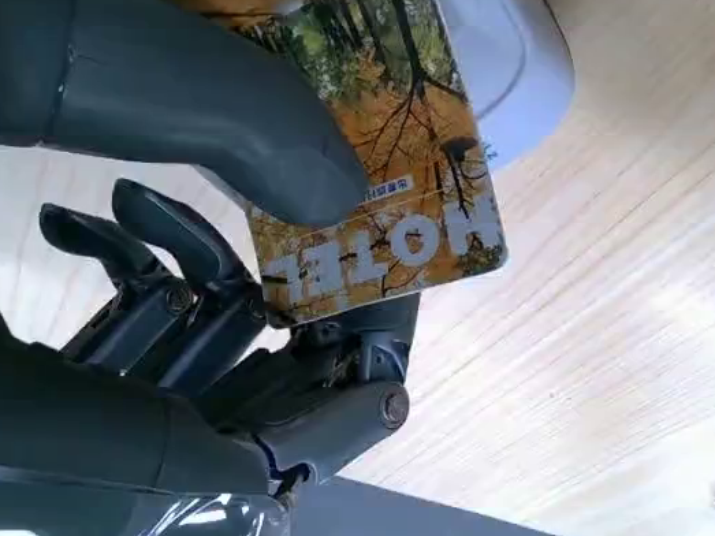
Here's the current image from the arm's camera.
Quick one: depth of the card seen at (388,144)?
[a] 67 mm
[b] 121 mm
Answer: b
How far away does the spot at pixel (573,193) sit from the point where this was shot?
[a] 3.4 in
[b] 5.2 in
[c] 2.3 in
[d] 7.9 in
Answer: d
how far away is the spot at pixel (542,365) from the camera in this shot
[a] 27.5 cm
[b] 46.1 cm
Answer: a
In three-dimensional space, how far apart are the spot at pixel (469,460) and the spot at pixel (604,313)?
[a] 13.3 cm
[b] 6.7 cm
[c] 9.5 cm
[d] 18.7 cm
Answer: a
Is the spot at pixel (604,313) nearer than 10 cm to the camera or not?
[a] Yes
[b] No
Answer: b
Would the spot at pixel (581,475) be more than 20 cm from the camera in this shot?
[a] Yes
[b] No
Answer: a
